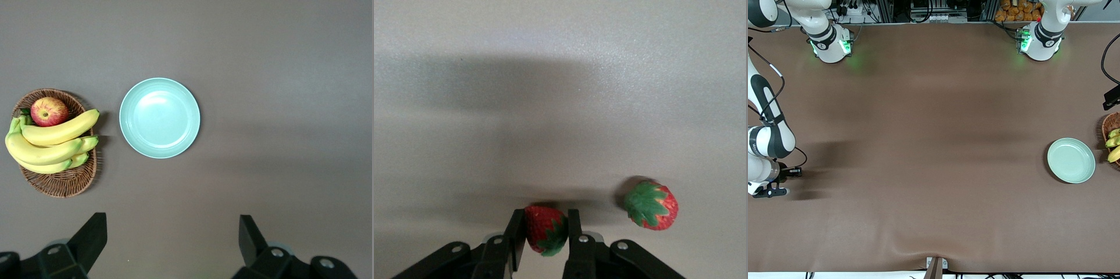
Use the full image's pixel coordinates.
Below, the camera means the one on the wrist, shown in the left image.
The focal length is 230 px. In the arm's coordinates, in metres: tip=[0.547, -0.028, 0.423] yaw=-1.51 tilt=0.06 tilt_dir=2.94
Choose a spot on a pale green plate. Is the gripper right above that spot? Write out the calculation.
Pale green plate: at (159, 118)
Where the gripper would land: (186, 143)
Error right in the image ≈ -0.066 m
Error up in the image ≈ 0.064 m
Image right, in the arm's axes = (cos(yaw), sin(yaw)) = (cos(-1.51), sin(-1.51)) = (0.061, -0.998)
Image up, in the arm's axes = (-sin(yaw), cos(yaw)) = (0.998, 0.061)
Move = error right · image right + error up · image up = -0.066 · (0.061, -0.998) + 0.064 · (0.998, 0.061) = (0.060, 0.070) m
New position = tip + move = (0.547, -0.028) + (0.060, 0.070) = (0.607, 0.042) m
Distance to move = √(0.060² + 0.070²) = 0.092 m
Lined up (within 0.02 m)? 0.092 ≥ 0.02, so no
